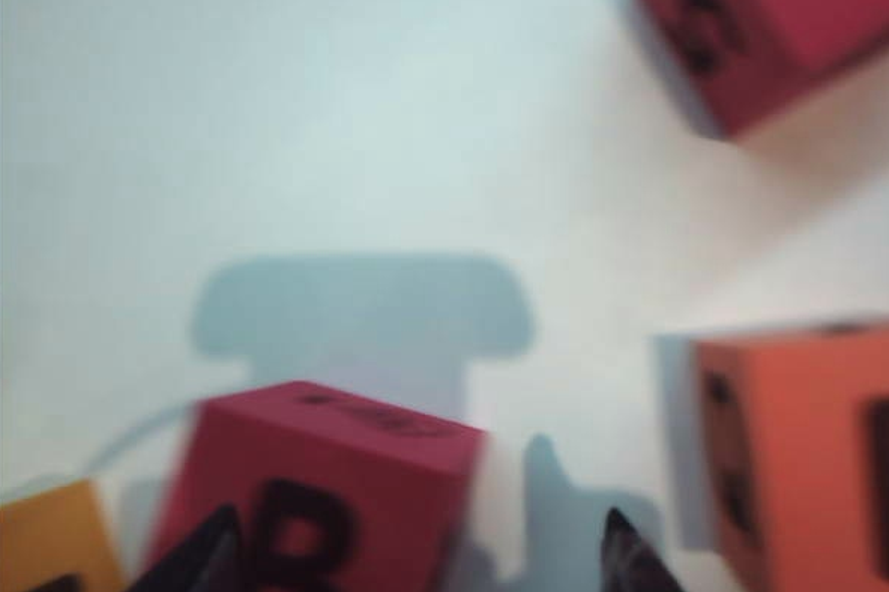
Are the gripper fingertips closer than 0.05 metres to the yellow block? Return a boolean.
False
